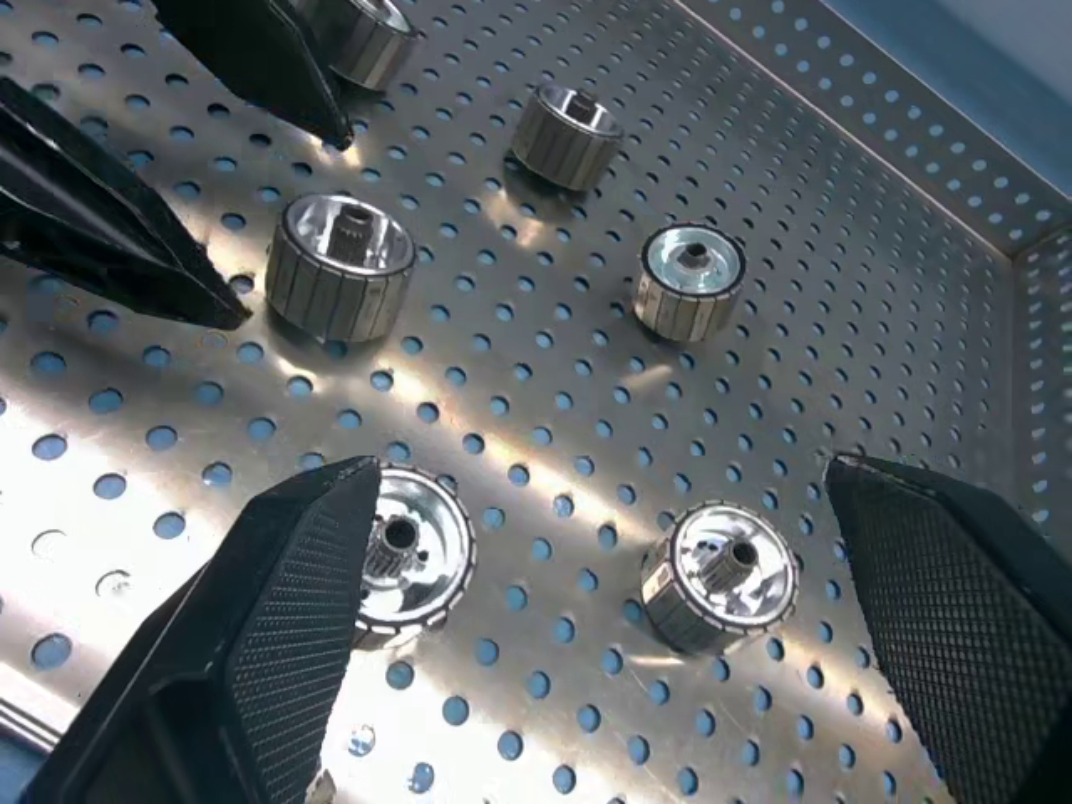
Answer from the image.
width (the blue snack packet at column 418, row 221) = not in view
roller position in the image = column 340, row 265
